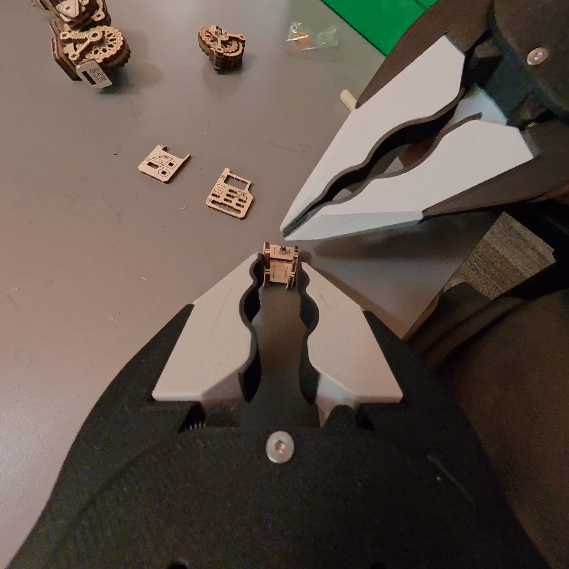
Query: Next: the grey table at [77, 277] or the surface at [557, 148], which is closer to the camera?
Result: the surface at [557, 148]
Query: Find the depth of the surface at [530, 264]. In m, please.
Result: 1.331m
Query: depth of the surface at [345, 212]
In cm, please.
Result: 11.0cm
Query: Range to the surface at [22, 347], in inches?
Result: 4.6in
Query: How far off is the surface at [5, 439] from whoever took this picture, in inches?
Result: 4.1in
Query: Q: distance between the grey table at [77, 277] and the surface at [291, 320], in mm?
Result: 124mm
